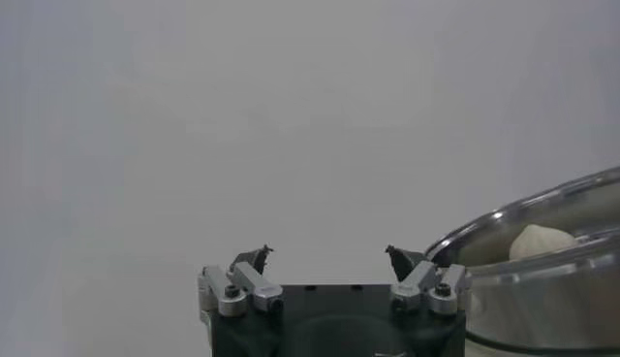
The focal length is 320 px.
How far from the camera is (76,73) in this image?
602 millimetres

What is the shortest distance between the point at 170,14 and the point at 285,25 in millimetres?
230

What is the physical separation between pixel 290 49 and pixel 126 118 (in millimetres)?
353

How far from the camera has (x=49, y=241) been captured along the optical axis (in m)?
0.582

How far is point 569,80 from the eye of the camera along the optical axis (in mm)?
715

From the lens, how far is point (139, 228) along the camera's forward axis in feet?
1.978

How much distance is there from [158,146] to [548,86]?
0.848 m

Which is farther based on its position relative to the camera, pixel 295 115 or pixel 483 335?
pixel 295 115

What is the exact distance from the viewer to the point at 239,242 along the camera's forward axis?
24.57 inches

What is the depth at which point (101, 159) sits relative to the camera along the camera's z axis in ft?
1.963

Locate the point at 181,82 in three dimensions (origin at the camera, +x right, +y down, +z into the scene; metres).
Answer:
(-0.257, -0.191, 0.628)

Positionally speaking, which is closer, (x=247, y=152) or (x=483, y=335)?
(x=483, y=335)

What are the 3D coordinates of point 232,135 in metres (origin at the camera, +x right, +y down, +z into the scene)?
(-0.157, -0.089, 0.634)

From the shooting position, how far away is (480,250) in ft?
1.442

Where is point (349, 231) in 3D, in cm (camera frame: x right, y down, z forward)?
(7.5, 10.3, 64.0)

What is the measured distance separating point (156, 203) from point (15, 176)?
9.83 inches

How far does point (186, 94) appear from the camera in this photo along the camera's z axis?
0.627 meters

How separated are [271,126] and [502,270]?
492mm

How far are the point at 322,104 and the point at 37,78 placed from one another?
54.1cm

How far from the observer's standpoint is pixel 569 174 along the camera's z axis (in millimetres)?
682
